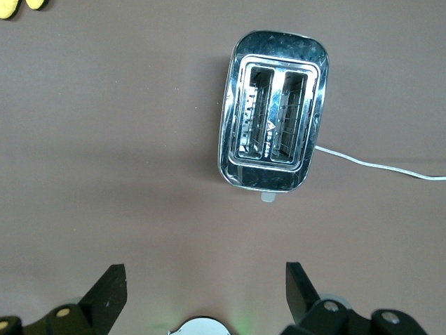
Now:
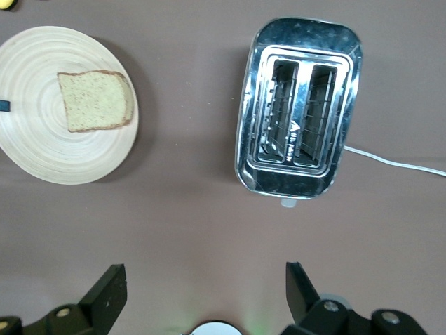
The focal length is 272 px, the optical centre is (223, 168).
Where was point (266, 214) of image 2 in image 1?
[249, 212]
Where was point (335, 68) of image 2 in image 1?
[306, 75]
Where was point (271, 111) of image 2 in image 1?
[252, 114]
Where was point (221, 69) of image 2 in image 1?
[207, 77]
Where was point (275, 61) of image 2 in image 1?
[253, 68]
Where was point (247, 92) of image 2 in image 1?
[228, 95]
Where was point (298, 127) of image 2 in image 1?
[273, 126]
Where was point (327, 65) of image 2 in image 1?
[298, 72]
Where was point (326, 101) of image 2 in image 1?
[299, 104]
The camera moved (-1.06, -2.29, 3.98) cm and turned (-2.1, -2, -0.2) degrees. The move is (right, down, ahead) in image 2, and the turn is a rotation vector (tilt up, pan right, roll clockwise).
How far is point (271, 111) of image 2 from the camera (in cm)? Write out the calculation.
In image 1: (252, 114)
Lens distortion: small
With the camera's turn undone = (252, 114) rotated by (2.1, 2, 0.2) degrees = (262, 103)
Parallax in x = 262 - 271 = -9 px, too small to triangulate
Depth: about 40.8 cm
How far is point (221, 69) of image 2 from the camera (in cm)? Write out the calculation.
In image 1: (207, 77)
Lens distortion: small
With the camera's turn undone = (207, 77) rotated by (2.1, 2, 0.2) degrees = (217, 66)
Parallax in x = 217 - 221 = -4 px, too small to triangulate
Depth: about 53.7 cm
